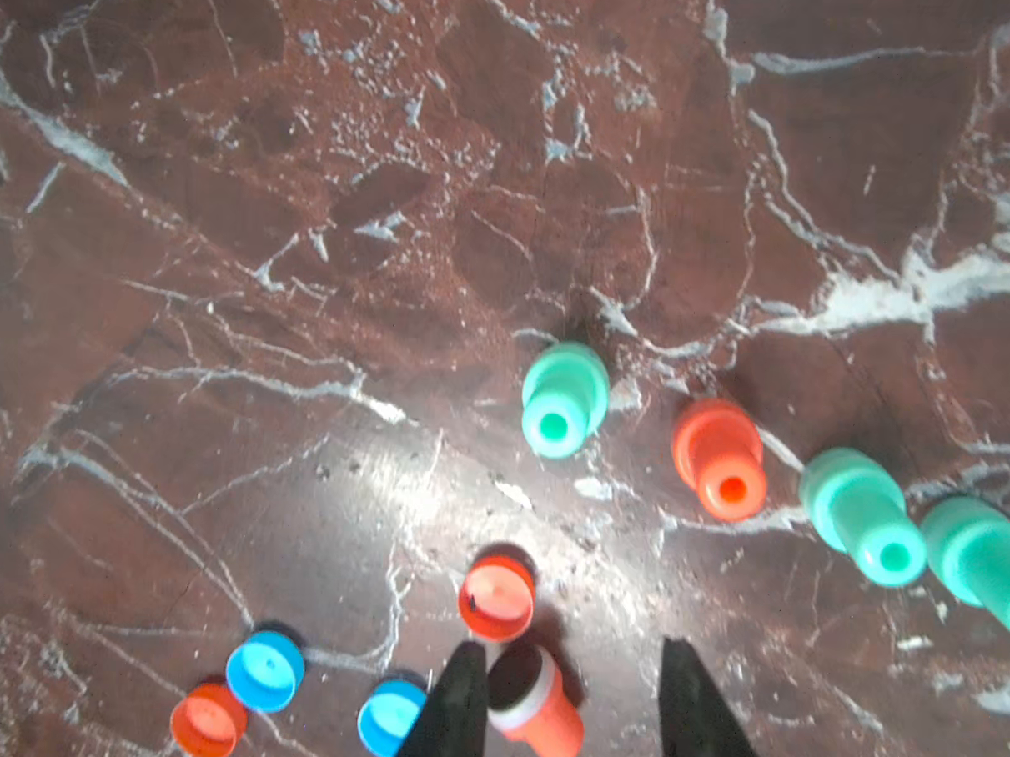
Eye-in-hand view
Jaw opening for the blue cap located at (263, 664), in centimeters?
approximately 3.1 cm

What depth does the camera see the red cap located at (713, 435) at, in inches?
approximately 6.2 in

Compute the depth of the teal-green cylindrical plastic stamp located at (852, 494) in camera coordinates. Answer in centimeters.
approximately 16.0 cm

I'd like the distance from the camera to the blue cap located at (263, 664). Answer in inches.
approximately 8.4 in

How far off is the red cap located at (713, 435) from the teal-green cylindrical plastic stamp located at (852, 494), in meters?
approximately 0.043 m

